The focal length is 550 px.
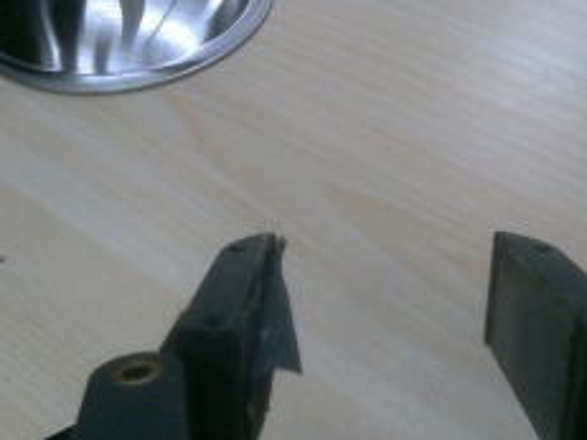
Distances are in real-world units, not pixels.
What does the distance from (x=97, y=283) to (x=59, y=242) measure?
0.023 metres

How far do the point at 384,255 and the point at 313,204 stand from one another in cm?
3.3

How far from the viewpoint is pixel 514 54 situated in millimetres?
241

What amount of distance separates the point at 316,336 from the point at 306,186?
0.059m

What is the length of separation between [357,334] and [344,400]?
2.1 cm

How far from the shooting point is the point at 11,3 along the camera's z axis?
0.265 meters

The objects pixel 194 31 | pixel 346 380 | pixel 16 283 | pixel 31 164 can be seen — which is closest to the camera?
pixel 346 380

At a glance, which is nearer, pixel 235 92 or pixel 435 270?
pixel 435 270

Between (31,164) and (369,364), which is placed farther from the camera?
(31,164)

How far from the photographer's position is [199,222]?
0.199m

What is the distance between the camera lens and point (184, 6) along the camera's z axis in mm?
262

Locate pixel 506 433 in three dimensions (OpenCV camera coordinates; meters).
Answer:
(0.062, 0.062, 0.154)

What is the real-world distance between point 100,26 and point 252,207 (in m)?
0.121

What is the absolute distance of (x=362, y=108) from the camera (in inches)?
8.95

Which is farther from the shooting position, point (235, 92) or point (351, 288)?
point (235, 92)

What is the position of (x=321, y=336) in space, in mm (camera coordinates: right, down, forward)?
(9, 37, 174)

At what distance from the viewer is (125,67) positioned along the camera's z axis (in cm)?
24.2

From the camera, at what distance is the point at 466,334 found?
0.172 metres

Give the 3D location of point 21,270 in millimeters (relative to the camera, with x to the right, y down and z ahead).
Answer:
(-90, 17, 190)

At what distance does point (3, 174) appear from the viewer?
0.214 m

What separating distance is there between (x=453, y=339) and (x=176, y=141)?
128 mm

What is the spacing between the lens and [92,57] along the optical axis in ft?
0.810

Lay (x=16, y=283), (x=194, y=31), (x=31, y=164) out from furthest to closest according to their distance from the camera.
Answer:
(x=194, y=31)
(x=31, y=164)
(x=16, y=283)
